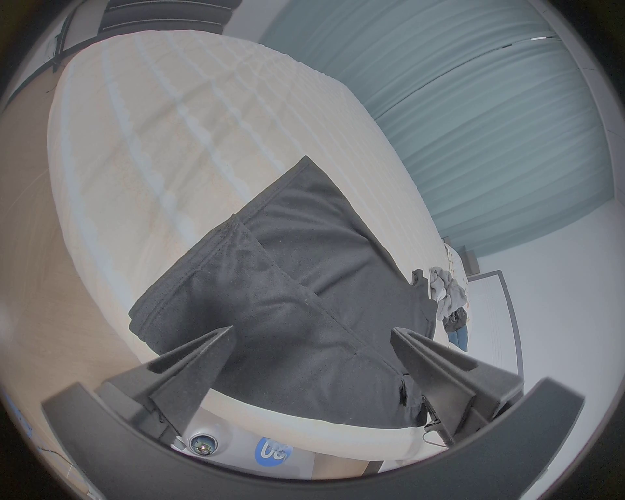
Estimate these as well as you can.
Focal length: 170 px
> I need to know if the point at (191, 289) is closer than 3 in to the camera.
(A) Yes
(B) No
B
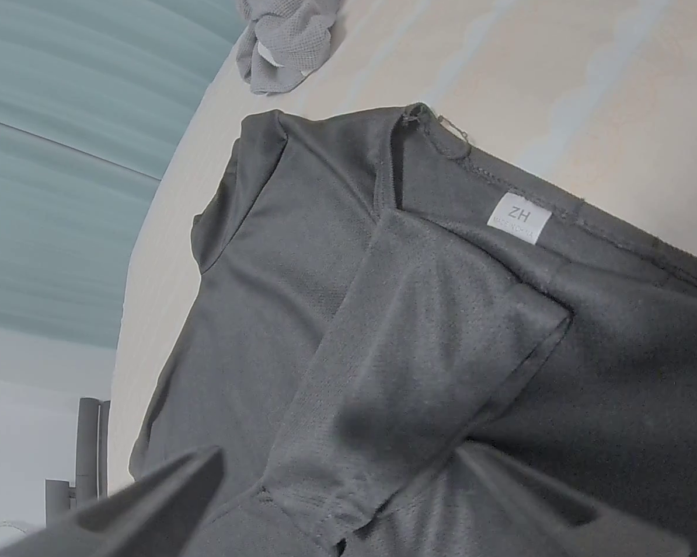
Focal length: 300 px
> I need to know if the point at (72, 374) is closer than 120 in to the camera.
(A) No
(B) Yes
B
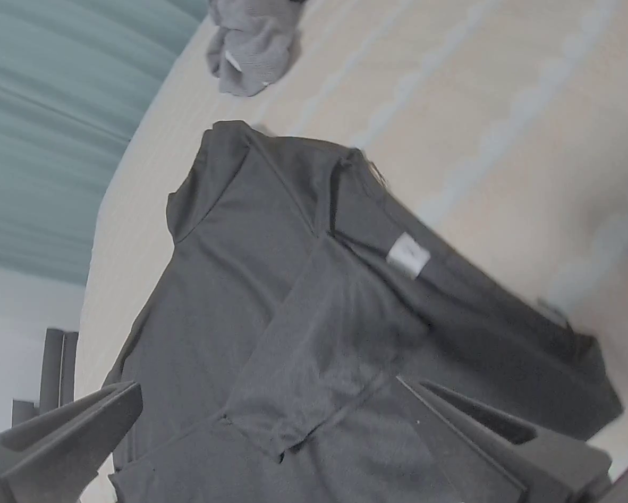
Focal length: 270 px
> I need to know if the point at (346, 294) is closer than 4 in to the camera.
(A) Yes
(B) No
B
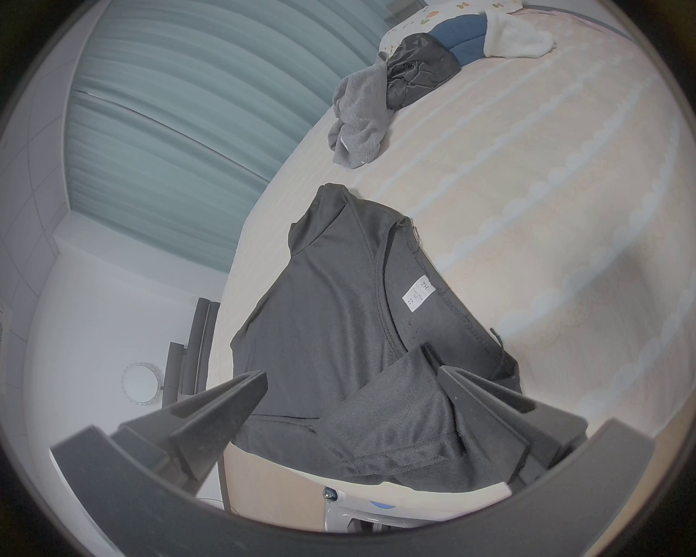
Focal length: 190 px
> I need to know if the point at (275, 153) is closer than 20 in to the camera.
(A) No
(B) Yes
A
